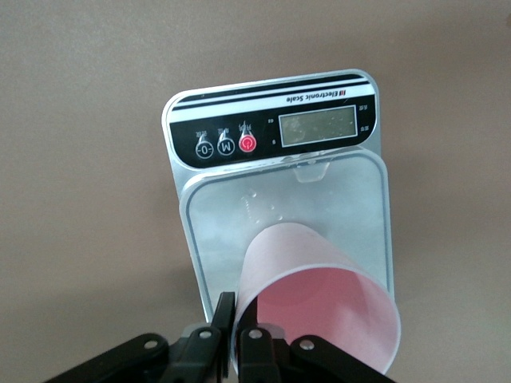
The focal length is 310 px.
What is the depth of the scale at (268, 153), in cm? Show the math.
Actual size: about 14.4 cm
Opposite edges: (180, 208), (387, 180)
Size in pixels = sqrt((387 - 180)^2 + (208 - 180)^2) = 209 px
Distance = focal length * actual size / size in pixels = 310 * 14.4 / 209 = 21.4 cm
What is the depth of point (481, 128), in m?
0.252
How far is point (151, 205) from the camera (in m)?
0.235
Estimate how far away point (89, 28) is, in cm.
19.8
